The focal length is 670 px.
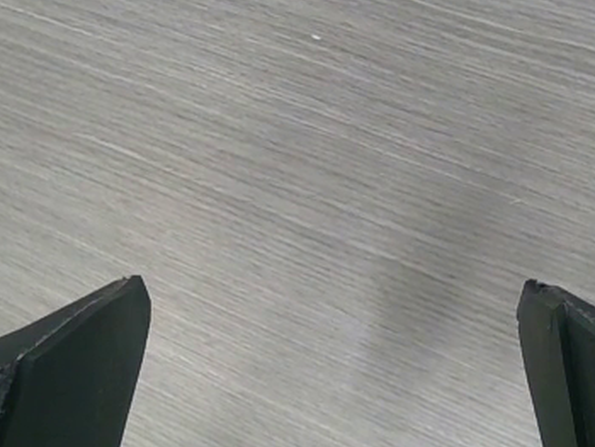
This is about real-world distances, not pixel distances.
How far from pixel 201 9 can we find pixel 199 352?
175mm

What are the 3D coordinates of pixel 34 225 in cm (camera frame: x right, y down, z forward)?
(-14.0, 0.1, 36.6)

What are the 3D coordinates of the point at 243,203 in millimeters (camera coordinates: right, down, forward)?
(-26, -10, 331)

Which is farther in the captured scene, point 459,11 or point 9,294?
point 9,294

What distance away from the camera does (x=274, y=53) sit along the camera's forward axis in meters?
0.33

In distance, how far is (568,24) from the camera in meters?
0.29

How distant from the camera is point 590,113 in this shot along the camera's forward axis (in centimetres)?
28.5

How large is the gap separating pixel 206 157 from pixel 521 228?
0.16m

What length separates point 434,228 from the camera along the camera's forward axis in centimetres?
30.1

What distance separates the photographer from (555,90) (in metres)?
0.29

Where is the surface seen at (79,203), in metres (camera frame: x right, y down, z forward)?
(-0.114, -0.011, 0.359)

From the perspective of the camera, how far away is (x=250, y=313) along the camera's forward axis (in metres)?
0.33

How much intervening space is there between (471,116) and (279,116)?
93 mm

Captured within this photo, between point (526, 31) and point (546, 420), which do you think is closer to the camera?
point (546, 420)

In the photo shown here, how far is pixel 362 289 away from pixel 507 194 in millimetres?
79

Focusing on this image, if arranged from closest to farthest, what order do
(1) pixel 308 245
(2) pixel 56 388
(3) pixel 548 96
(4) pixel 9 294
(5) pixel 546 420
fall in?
(2) pixel 56 388
(5) pixel 546 420
(3) pixel 548 96
(1) pixel 308 245
(4) pixel 9 294

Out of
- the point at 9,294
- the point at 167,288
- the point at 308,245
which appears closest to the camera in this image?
the point at 308,245

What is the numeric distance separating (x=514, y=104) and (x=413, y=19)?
0.207 ft

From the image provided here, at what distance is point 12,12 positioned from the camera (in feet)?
1.26

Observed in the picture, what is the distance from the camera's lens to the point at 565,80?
11.38 inches

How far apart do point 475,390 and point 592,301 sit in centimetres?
6.4

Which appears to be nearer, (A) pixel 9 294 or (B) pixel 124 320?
(B) pixel 124 320

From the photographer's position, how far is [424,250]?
30.2 cm
